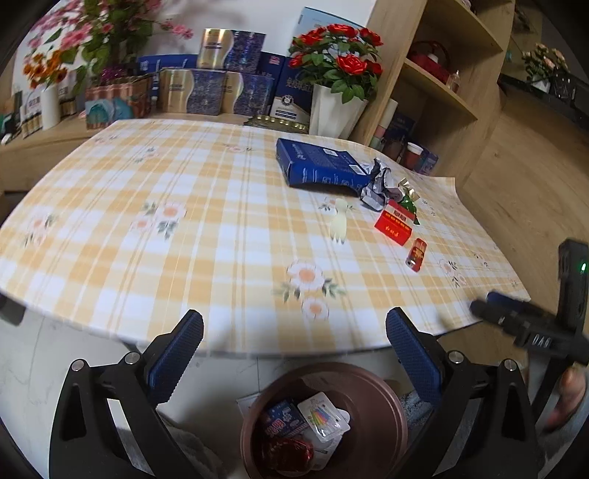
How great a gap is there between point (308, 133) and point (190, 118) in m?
0.408

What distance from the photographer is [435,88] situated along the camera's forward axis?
1.751 feet

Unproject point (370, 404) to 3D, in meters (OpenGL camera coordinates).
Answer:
(0.143, -0.295, -0.325)

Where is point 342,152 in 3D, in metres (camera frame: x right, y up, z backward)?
(0.104, 0.193, -0.439)

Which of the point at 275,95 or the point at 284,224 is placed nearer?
the point at 284,224

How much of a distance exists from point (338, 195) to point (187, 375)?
1.944ft

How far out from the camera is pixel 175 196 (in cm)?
26.0

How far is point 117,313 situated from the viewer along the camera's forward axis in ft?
0.456

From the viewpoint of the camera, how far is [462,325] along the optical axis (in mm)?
235

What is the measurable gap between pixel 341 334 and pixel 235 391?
1.645 feet

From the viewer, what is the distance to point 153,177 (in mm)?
277

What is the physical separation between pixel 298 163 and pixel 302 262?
0.160 meters

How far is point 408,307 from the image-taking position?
235 mm

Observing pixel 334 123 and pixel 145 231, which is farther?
pixel 334 123

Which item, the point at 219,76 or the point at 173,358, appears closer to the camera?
the point at 173,358

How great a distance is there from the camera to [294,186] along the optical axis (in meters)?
0.357

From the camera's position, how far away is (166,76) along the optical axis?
1.719 feet
